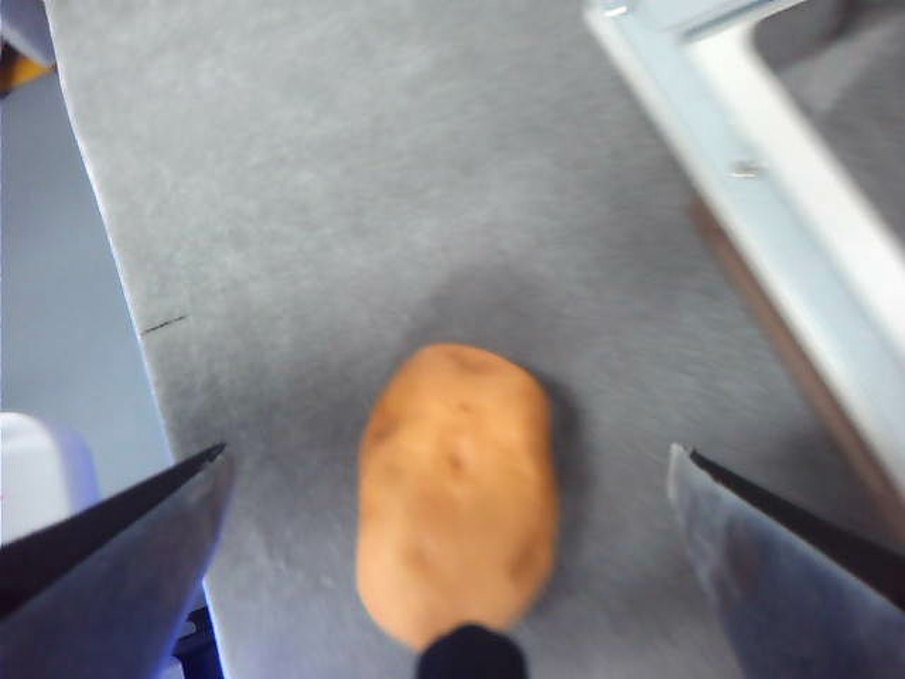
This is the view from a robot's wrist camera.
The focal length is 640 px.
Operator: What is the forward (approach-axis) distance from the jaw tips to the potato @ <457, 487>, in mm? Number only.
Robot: 35
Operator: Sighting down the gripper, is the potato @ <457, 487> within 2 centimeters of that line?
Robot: no
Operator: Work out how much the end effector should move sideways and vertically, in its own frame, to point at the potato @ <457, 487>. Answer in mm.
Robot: left by 2, then down by 31
